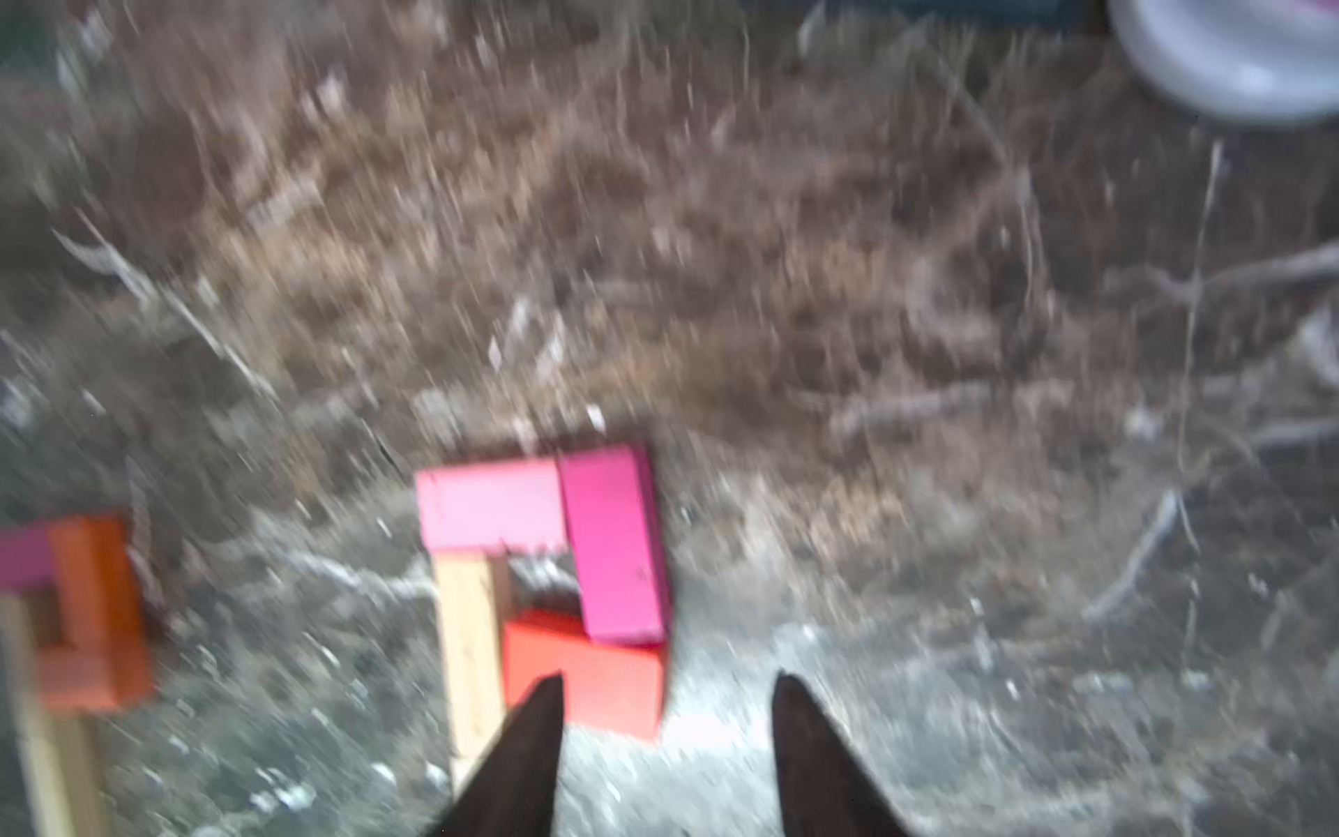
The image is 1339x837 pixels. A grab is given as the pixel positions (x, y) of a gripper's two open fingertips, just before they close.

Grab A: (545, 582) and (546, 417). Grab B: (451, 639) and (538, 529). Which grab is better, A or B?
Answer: A

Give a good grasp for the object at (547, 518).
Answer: [[430, 591], [562, 580]]

